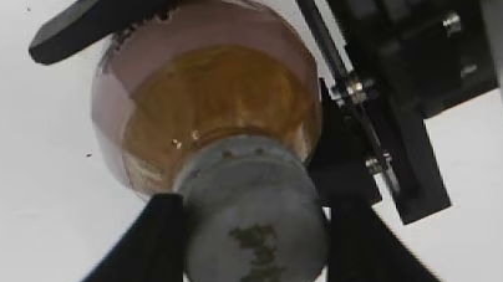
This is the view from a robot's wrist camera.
Operator: For the white-grey cap at (257, 235), give the up-or-down offset from the gripper's boresight in the wrist image. Reply in plain English.
Robot: In the eye-in-hand camera, the up/down gap between the gripper's aim and the white-grey cap at (257, 235) is 0.008 m up.
Operator: Please estimate how far the bottle at (207, 95) lies ahead of the gripper tips along its pointing axis. Reply in plain English.
Robot: The gripper's remaining advance to be level with the bottle at (207, 95) is 0.028 m.
Operator: need to line up on the bottle at (207, 95), how much each way
Reply in plain English.
Robot: The gripper is lined up with the bottle at (207, 95) once it moves 0.011 m left and 0.021 m up.
